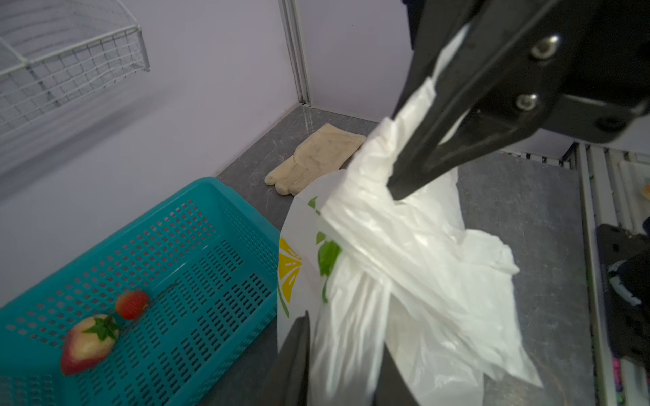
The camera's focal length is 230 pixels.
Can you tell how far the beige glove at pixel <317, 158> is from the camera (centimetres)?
55.1 centimetres
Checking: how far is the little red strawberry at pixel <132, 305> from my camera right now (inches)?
13.6 inches
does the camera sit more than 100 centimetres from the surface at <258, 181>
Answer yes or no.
No
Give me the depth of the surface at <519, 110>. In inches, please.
3.6 inches
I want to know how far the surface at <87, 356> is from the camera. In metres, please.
0.300 metres
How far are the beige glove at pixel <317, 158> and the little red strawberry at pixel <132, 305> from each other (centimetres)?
41.6 centimetres
